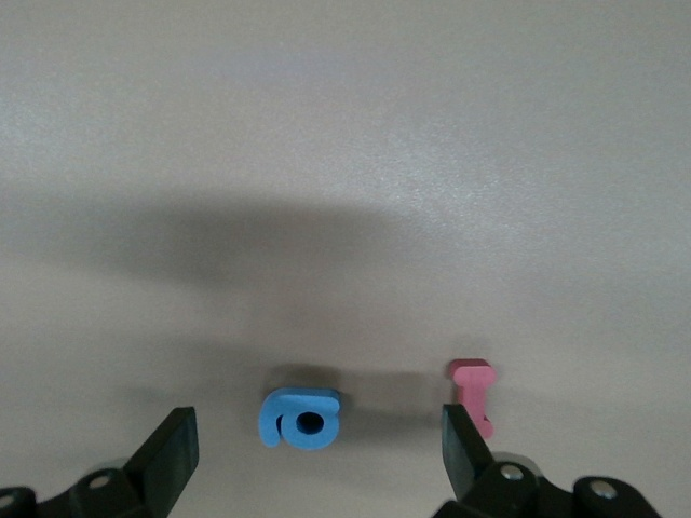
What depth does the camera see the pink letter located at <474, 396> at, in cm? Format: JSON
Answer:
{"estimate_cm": 16.5}
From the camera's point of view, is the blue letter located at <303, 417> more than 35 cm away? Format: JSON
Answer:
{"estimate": false}
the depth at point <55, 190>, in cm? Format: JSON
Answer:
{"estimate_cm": 16.2}
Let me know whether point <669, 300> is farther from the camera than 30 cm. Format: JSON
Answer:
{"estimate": false}
